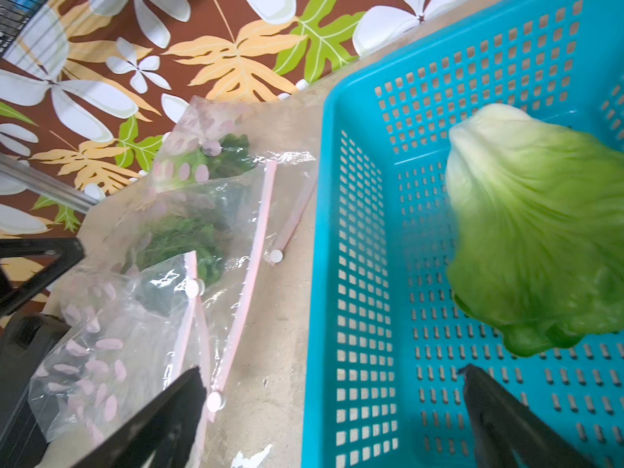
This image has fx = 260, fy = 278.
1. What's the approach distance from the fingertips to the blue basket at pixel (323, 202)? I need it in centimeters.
14
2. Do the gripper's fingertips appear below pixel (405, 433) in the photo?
No.
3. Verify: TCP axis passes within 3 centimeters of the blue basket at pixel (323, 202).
Yes.
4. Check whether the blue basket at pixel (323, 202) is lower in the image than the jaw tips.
No.
